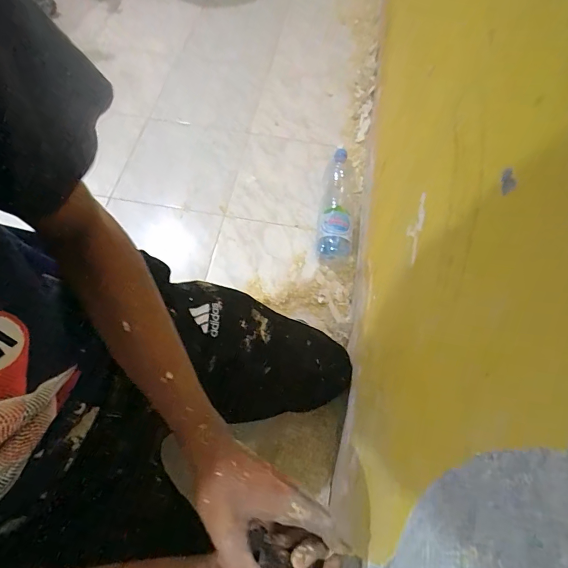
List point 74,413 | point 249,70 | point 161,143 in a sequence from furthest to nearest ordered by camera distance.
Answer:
1. point 249,70
2. point 161,143
3. point 74,413

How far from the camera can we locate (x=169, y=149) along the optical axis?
1.098m

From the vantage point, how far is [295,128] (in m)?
1.174

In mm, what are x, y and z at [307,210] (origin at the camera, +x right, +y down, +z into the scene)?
(63, -193, 997)

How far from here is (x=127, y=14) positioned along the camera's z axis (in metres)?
1.356

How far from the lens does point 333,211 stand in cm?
88.4

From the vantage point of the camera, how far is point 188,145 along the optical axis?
3.587ft

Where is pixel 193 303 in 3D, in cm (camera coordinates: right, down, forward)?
(-12.9, 2.7, 53.6)

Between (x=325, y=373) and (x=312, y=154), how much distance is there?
0.680 meters

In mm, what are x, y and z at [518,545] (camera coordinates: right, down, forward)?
(102, 114, 165)

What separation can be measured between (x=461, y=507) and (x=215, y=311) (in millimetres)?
394

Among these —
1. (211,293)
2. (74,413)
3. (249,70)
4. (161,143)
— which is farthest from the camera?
(249,70)

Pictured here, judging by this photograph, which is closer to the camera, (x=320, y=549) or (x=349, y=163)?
(x=320, y=549)

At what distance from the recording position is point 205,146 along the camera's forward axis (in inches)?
42.89

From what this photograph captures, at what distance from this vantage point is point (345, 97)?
3.948 feet

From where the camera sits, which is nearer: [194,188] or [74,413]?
[74,413]

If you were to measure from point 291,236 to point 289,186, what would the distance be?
0.165 meters

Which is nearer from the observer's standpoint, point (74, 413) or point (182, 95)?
point (74, 413)

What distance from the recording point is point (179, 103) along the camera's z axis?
118.7 centimetres

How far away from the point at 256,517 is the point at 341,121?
111.2 cm

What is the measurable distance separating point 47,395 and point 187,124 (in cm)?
100.3

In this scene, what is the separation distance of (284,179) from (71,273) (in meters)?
0.756

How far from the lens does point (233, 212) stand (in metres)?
0.973
